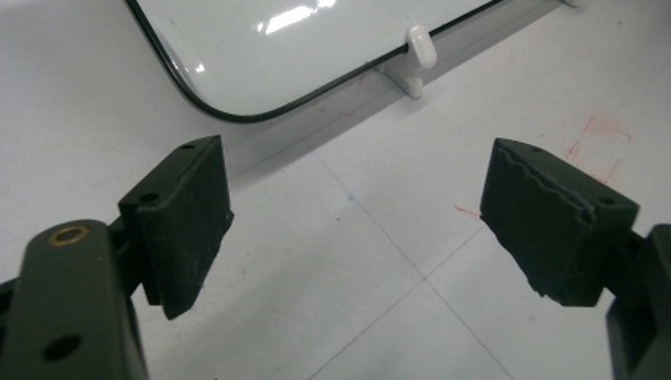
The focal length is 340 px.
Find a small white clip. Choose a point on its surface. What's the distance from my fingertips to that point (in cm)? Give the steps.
Where the fingertips would meet: pixel (350, 175), depth ≈ 10.8 cm
Small white clip: pixel (404, 67), depth ≈ 19.0 cm
Ahead = object depth − fingertip depth = 19.0 − 10.8 = 8.2 cm
Right of the fingertips ≈ 3.3 cm
Down from the fingertips ≈ -6.4 cm
Straight-line distance = √(ahead² + right² + down²) = √(8.2² + 3.3² + (-6.4)²) = 10.9 cm
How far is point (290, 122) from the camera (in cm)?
18.6
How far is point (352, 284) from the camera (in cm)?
14.6
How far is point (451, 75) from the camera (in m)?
0.21
